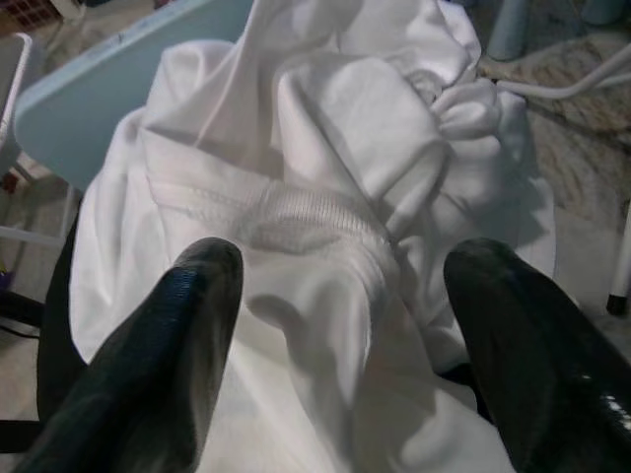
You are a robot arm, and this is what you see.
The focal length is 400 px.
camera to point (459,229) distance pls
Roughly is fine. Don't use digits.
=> twenty centimetres
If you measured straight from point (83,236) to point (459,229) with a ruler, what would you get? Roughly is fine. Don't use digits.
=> twenty-three centimetres
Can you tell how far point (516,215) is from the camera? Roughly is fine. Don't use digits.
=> twenty-three centimetres
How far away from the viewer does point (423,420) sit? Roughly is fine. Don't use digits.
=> fourteen centimetres
